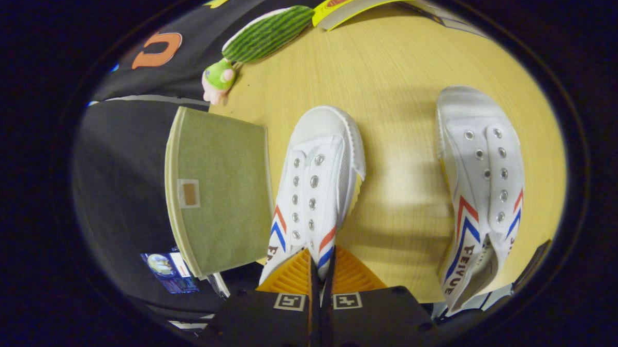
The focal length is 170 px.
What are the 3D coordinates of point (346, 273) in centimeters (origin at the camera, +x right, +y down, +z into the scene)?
(2.3, 7.4, 8.9)

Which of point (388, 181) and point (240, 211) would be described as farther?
point (240, 211)

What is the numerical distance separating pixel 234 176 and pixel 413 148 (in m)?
0.25

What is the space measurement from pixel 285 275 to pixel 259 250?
18.8 cm

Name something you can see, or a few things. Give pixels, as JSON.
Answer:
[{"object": "wooden table", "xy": [396, 59]}]

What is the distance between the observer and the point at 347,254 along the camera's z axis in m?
0.12

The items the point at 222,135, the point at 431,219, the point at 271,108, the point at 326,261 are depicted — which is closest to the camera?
the point at 326,261

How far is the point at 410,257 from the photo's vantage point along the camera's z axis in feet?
0.52

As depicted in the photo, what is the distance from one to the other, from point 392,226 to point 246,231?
0.700 feet

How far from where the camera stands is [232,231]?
0.22 metres

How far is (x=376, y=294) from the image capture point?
0.06 metres

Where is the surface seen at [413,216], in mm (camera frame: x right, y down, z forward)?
(120, 55, 163)

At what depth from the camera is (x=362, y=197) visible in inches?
8.01

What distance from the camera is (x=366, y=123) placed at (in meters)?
0.20

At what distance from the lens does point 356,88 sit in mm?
212

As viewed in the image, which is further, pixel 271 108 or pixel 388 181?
pixel 271 108

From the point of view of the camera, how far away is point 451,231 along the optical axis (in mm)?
130

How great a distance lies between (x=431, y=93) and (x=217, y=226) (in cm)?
35.0
